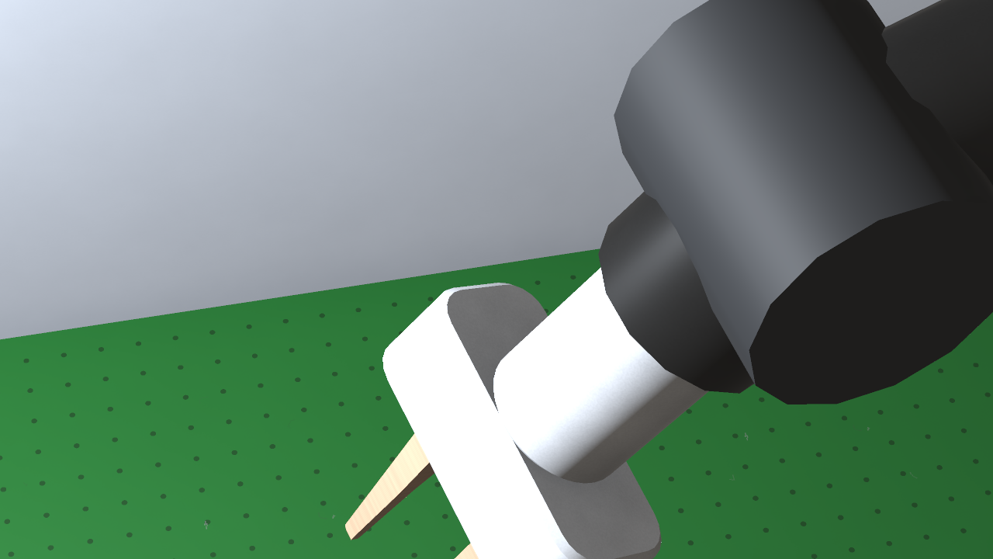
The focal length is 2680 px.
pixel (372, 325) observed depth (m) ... 1.5
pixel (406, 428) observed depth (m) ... 1.5
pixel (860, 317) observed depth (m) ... 0.9
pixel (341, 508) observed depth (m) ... 1.5
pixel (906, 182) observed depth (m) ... 0.8
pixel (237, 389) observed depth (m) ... 1.5
